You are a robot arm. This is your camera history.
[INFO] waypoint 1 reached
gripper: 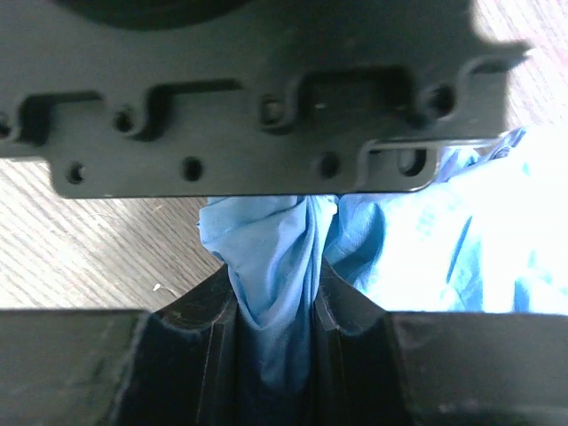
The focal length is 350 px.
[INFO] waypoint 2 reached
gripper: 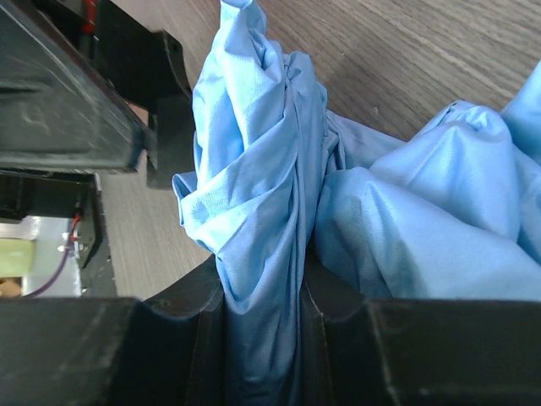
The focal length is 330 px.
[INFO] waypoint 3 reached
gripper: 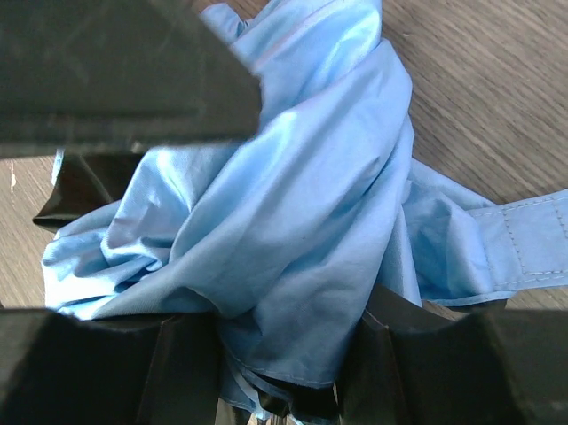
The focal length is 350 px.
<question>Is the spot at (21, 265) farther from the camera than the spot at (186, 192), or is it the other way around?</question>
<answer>the spot at (21, 265)</answer>
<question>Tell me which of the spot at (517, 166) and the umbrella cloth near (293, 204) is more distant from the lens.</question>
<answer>the spot at (517, 166)</answer>
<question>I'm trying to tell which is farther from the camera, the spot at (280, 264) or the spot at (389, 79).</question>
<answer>the spot at (389, 79)</answer>
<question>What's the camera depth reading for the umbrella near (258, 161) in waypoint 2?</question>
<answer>roughly 9.1cm</answer>
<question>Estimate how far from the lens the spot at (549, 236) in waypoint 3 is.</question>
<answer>roughly 11.7cm</answer>
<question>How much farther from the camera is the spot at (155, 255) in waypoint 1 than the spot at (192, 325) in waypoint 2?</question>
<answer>8.4cm</answer>
